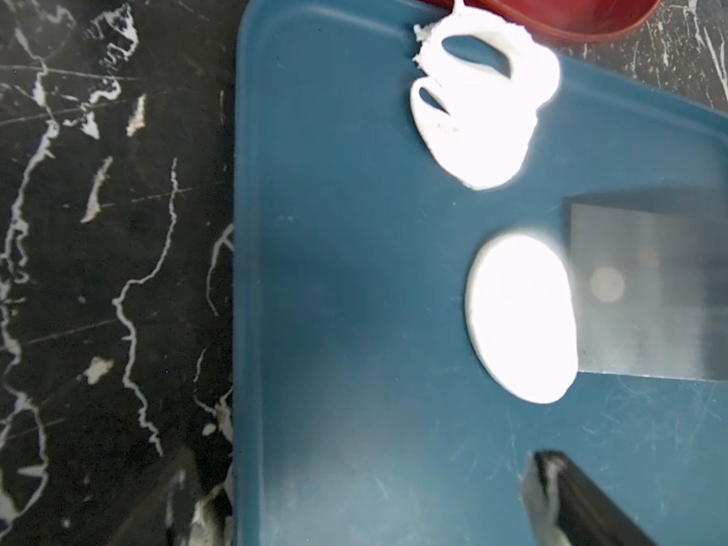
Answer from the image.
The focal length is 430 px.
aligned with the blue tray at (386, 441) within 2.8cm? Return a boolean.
false
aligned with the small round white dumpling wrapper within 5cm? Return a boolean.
false
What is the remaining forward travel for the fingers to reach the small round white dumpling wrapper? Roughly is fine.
That'd be 9cm.
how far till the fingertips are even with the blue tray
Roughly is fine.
4cm forward.
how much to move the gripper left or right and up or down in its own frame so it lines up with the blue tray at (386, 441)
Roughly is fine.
Move 1cm right and 4cm down.
